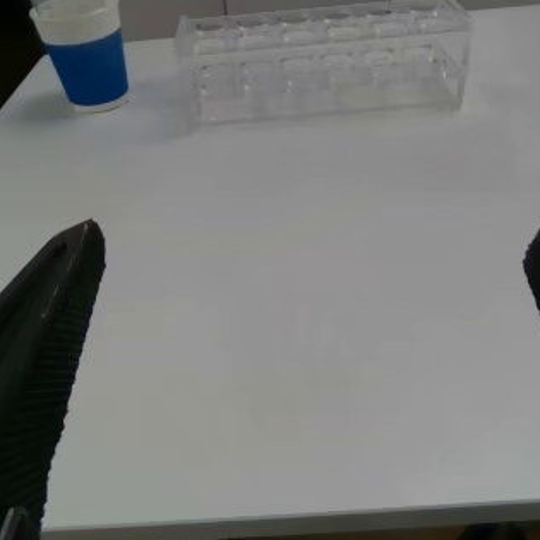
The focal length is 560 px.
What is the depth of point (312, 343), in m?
0.29
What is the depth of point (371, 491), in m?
0.23
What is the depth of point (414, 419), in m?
0.25
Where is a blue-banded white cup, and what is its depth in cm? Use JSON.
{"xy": [76, 30], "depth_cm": 47.1}
